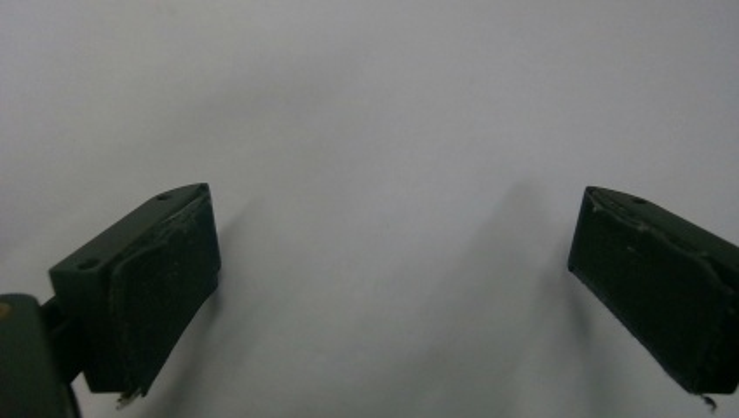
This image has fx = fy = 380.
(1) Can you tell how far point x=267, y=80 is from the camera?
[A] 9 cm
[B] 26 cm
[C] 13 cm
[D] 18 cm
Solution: [C] 13 cm
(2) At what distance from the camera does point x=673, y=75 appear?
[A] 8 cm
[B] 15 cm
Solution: [B] 15 cm
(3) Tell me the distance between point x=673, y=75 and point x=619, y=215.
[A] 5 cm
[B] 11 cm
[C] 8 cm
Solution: [B] 11 cm
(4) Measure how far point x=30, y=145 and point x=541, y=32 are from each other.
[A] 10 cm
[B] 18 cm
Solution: [B] 18 cm
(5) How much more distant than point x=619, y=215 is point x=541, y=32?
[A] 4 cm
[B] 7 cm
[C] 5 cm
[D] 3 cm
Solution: [B] 7 cm
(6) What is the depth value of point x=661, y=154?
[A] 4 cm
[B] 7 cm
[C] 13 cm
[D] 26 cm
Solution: [C] 13 cm
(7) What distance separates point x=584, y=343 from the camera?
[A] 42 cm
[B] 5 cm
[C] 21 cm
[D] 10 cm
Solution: [D] 10 cm
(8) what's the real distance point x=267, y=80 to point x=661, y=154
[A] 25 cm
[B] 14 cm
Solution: [B] 14 cm
